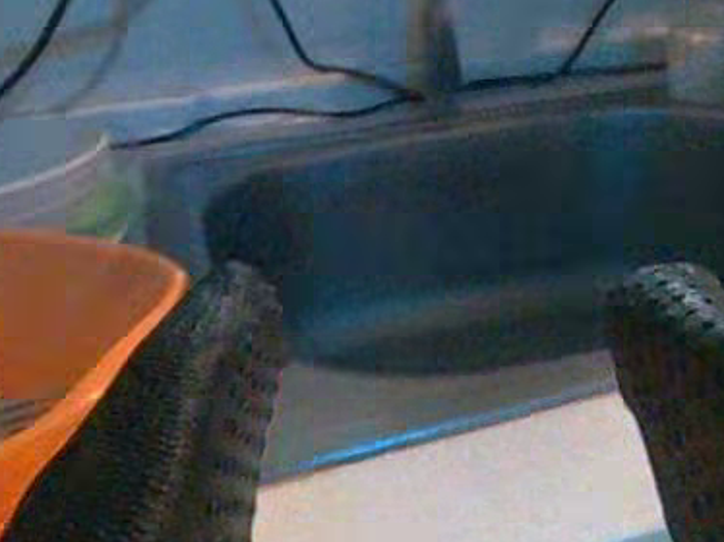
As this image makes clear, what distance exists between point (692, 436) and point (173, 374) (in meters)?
0.05

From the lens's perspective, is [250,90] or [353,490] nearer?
[353,490]

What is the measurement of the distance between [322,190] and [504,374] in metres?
0.34

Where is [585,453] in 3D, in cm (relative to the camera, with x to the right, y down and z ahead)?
(7.6, 6.2, 26.6)

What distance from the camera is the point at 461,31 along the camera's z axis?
0.73 m

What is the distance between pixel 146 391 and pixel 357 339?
59.6 centimetres

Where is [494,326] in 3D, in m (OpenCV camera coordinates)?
(0.114, 0.048, 0.680)

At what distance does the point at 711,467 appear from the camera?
7.6 cm

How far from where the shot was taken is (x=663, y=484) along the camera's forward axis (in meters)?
0.09

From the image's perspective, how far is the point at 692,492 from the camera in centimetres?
8.0

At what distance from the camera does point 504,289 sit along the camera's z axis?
27.34 inches

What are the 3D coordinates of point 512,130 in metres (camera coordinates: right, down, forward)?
(0.127, -0.120, 0.664)

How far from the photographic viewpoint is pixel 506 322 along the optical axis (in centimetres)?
68.1

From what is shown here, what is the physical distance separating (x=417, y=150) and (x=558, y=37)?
22.7 centimetres

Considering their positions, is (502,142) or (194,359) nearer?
(194,359)

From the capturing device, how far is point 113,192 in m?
0.53

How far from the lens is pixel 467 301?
0.69 m

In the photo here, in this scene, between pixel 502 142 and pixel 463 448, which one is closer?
pixel 463 448

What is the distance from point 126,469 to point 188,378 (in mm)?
11

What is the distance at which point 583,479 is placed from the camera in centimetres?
25.6

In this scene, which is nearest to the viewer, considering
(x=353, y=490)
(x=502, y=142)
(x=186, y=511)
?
(x=186, y=511)

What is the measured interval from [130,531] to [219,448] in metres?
0.01

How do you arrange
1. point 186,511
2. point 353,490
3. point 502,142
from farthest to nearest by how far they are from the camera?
point 502,142 → point 353,490 → point 186,511
